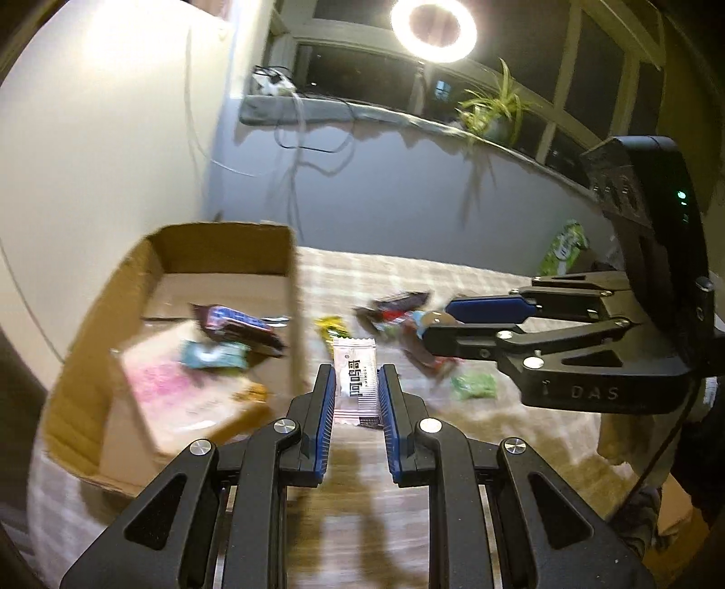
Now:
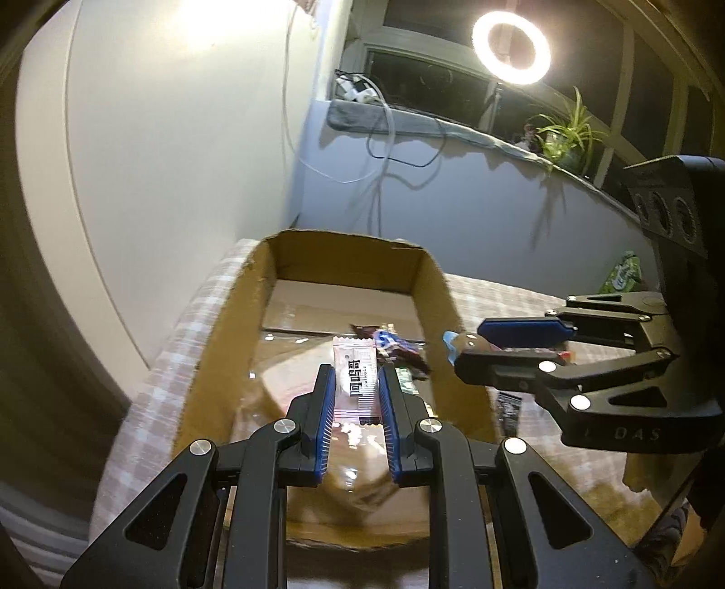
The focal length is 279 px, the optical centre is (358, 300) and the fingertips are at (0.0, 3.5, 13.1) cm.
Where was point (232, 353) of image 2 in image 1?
[104, 341]
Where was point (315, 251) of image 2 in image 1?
[192, 242]
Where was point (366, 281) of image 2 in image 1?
[243, 266]
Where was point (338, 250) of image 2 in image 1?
[215, 239]
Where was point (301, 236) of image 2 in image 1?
[180, 230]
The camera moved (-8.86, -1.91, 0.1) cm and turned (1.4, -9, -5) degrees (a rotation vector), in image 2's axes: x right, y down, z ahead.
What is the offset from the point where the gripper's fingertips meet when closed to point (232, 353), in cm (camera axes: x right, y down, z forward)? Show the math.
Same point in image 1: (104, 341)
Lens distortion: too large to triangulate
Estimated depth ≈ 18.4 cm
Right of the camera ≈ -9.1 cm
Down from the camera ≈ 3.8 cm
From the fingertips = (right, down, depth) - fingertips = (-9.1, 3.8, 18.4) - (0.0, 3.5, 13.1) = (-9.1, 0.3, 5.3) cm
Would closing now pinch that exact spot? no
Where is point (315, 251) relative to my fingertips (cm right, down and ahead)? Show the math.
Same point in image 1: (192, 242)
Lens distortion: too large to triangulate
Estimated depth ≈ 29.1 cm
Right of the camera = (x - centre x) · depth / focal length = (315 - 358) · 29.1 / 279 = -4.5 cm
Down from the camera = (y - centre y) · depth / focal length = (251 - 300) · 29.1 / 279 = -5.1 cm
From the fingertips = (right, down, depth) - fingertips = (-4.5, -5.1, 29.1) - (0.0, 3.5, 13.1) = (-4.5, -8.6, 16.0) cm
Would closing now pinch that exact spot? no
